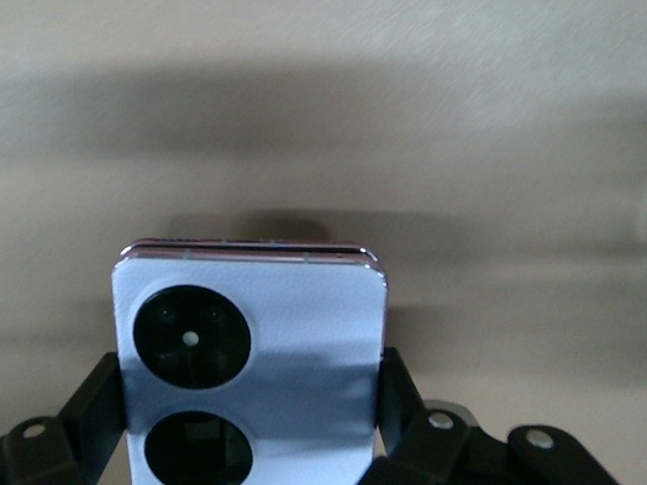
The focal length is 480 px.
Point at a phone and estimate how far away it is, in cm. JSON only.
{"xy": [251, 343], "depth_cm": 12.6}
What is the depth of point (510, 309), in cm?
16.5
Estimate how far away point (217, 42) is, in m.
0.154
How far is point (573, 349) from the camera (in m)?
0.166
